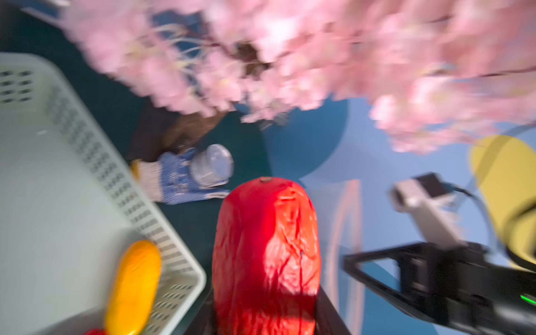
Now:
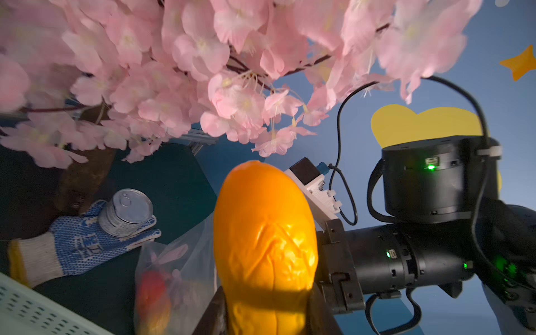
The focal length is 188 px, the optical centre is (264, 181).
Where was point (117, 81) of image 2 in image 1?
[297, 45]
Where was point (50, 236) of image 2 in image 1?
[158, 165]
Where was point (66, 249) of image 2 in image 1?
[166, 180]
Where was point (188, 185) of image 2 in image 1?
[253, 158]
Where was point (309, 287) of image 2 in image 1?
moved
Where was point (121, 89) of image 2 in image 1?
[296, 53]
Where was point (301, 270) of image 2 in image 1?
moved
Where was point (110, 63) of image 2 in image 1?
[301, 27]
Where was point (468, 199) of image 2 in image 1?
out of view
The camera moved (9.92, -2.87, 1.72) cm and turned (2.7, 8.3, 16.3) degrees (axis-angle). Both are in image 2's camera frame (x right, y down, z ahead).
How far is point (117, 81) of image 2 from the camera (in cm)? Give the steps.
Same point in image 1: (297, 45)
Lens distortion: small, but non-square pixels can throw off triangulation
Estimated depth: about 16.5 cm
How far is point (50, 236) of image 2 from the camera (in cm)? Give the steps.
Same point in image 1: (158, 165)
Lens distortion: small
Without the rotation = (158, 165) rotated by (-2.7, -8.3, -16.3) degrees = (120, 210)
Disparity in x = 120 - 50 = 70 px
Pixels from centre = 120 - 264 = -144 px
Depth = (focal length * move right - pixels from centre * move ahead) / disparity = (188 * 9.92 - (-144) * 1.72) / 70 = (1864.96 - (-247.68)) / 70 = 2112.64 / 70 = 30.2 cm
